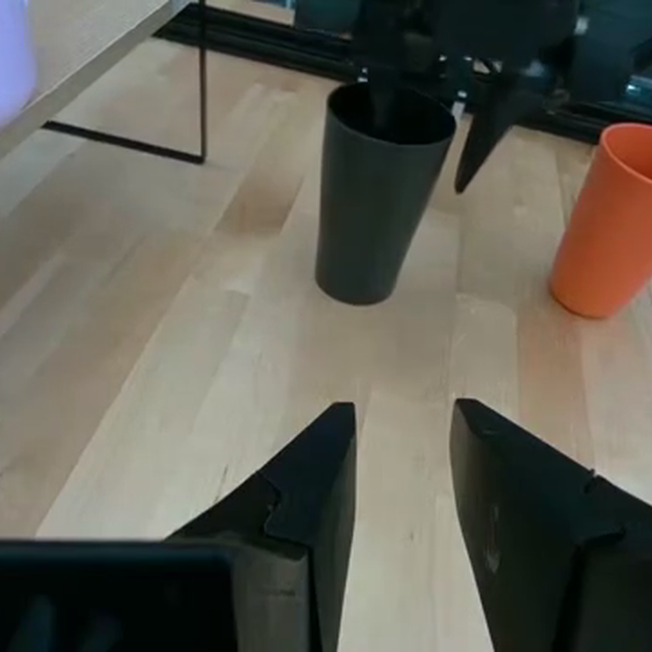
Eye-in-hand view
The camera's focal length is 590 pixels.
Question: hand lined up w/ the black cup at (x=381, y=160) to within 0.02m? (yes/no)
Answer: No.

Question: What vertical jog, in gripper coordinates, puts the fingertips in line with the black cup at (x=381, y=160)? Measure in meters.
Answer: up by 0.034

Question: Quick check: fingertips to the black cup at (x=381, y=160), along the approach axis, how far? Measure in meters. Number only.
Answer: 0.243

